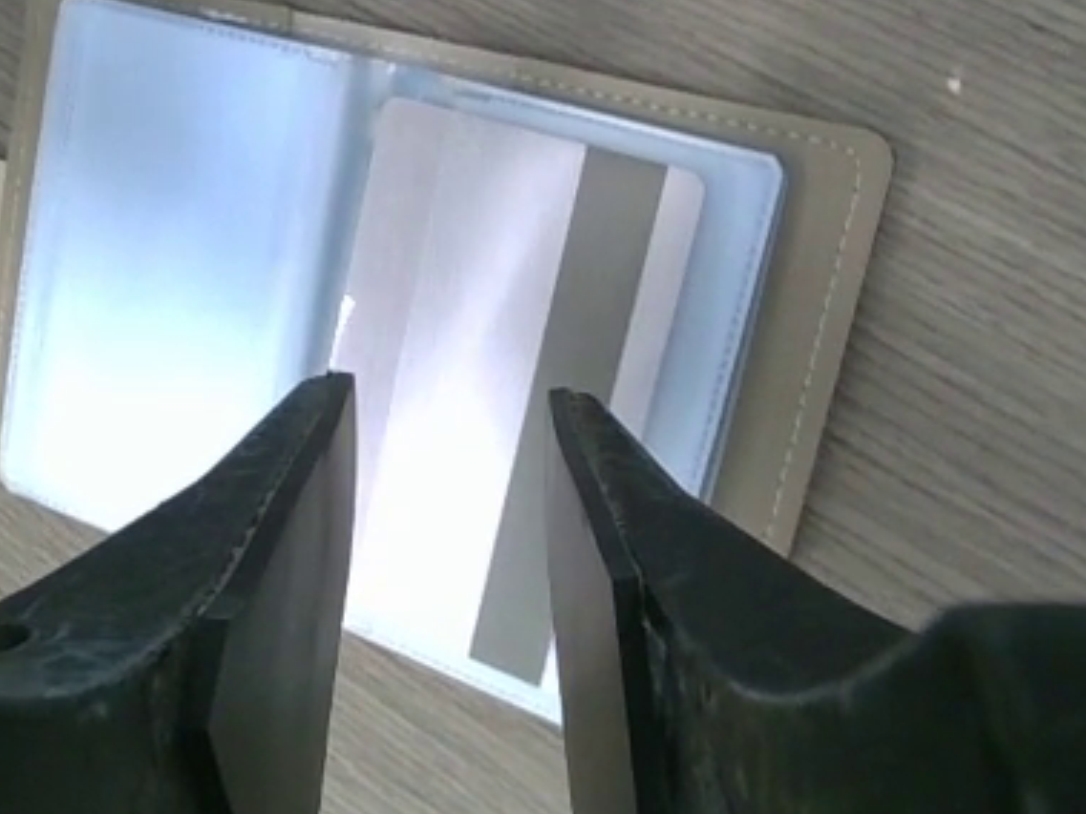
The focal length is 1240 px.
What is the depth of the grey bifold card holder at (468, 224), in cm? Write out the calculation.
True size ≈ 10.0 cm
Edges: (347, 618), (468, 49)
Size in pixels = √((468 - 347)² + (618 - 49)²) = 582 px
Depth = focal length · true size / size in pixels = 1240 · 10.0 / 582 = 21.3 cm
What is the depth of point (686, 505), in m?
0.103
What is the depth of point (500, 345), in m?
0.197
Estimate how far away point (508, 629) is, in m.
0.205
